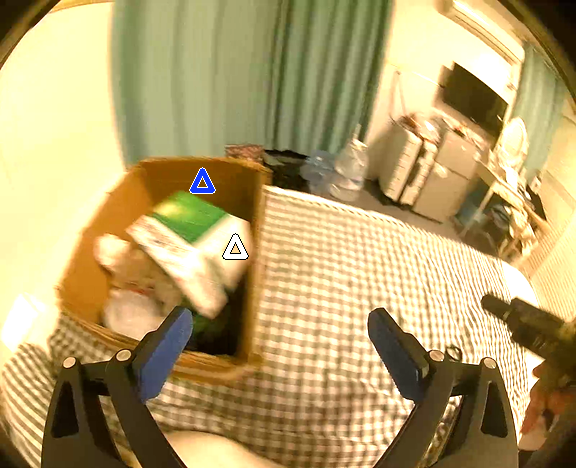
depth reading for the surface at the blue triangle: 328 mm
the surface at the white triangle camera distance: 188 mm
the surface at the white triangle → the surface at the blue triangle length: 195 mm
